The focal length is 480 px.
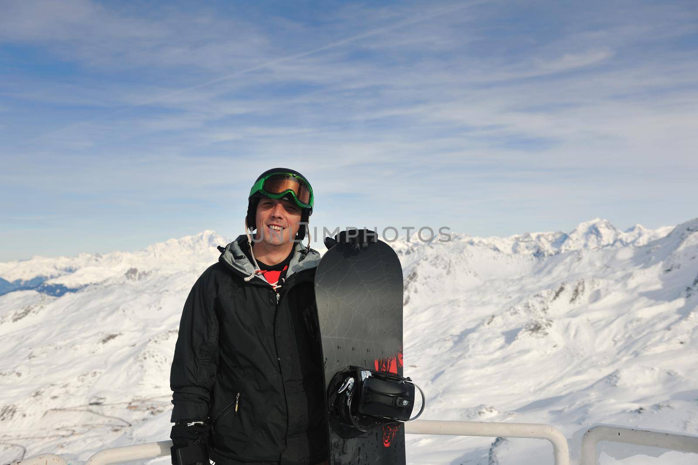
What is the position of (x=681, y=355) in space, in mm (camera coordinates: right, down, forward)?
(43950, 16276, 64062)

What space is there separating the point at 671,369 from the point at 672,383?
4.64 m

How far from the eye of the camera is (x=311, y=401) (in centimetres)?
335

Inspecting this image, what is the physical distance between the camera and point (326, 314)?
356 centimetres

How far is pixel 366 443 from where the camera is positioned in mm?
3604

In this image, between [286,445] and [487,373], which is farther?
[487,373]

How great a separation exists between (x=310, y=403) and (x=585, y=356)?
8811cm

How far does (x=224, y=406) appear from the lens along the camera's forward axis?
327 centimetres

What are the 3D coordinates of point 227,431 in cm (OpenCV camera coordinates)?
(-80, 132, 321)

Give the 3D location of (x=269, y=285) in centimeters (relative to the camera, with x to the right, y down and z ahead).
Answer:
(-55, 37, 338)

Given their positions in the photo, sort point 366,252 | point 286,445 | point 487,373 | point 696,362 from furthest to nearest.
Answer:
point 487,373
point 696,362
point 366,252
point 286,445

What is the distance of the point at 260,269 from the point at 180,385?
3.02ft

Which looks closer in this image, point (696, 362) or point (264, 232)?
point (264, 232)

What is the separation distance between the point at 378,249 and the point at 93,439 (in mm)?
85386

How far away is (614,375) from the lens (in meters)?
55.8

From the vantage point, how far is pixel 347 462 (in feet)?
11.3

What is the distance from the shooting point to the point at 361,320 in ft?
12.7

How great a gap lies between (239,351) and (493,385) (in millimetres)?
75193

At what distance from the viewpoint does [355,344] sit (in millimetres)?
3719

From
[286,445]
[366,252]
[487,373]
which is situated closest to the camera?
[286,445]

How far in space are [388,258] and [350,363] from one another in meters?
1.00

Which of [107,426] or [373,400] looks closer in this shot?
[373,400]

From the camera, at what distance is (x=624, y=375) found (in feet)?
179
